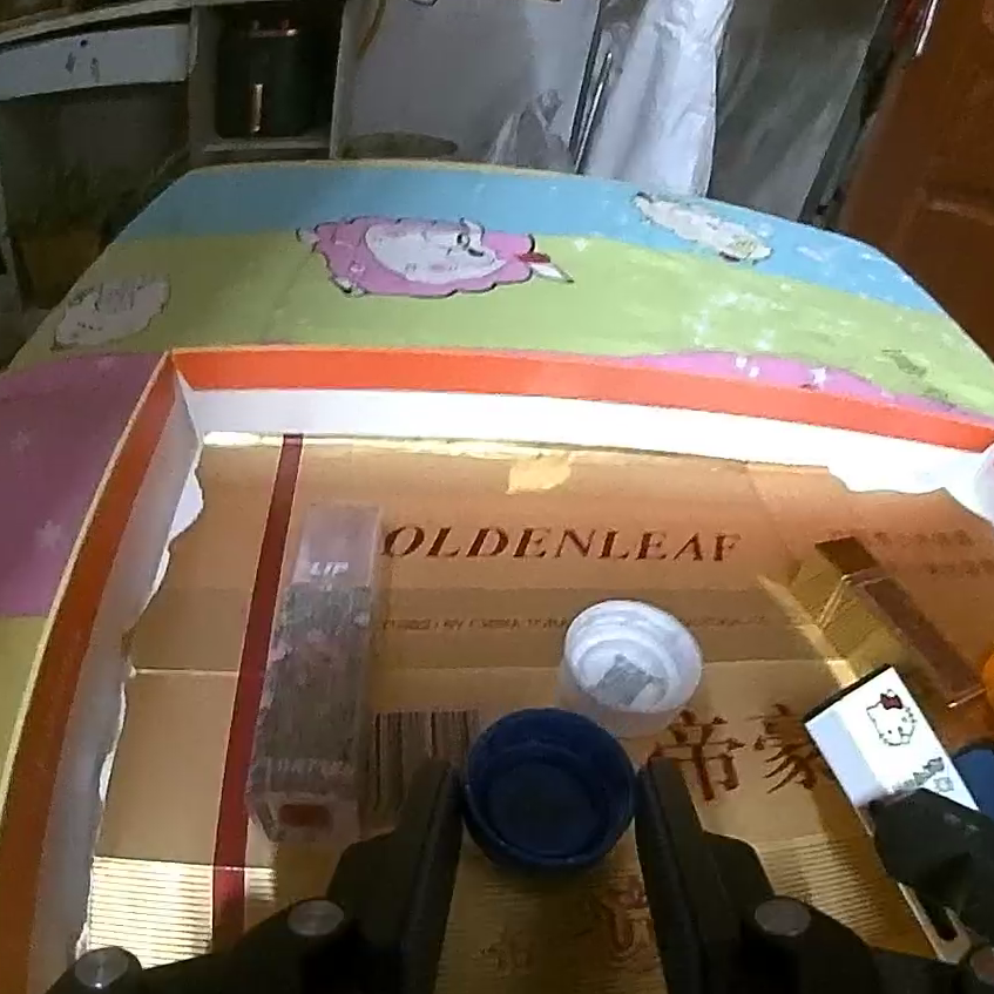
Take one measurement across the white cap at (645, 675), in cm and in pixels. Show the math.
Real size ~ 3.1 cm
Endpoints: (568, 628), (689, 702)
Size in the image = sqrt((689 - 568)**2 + (702 - 628)**2) = 142 px
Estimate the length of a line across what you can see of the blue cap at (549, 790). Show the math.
Real size ~ 2.9 cm
Endpoints: (549, 708), (549, 873)
Size in the image = 873 - 708 = 165 px
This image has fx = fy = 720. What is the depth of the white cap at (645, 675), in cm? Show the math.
Depth = focal length * real size / size in the image = 720 * 3.1 / 142 = 15.7 cm
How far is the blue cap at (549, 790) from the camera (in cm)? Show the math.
Depth = focal length * real size / size in the image = 720 * 2.9 / 165 = 12.7 cm
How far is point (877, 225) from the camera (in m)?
0.89
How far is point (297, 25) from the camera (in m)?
1.09
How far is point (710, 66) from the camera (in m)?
1.05
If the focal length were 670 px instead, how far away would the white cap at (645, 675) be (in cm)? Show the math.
Depth = focal length * real size / size in the image = 670 * 3.1 / 142 = 14.6 cm
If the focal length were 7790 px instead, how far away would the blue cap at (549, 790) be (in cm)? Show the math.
Depth = focal length * real size / size in the image = 7790 * 2.9 / 165 = 136.9 cm
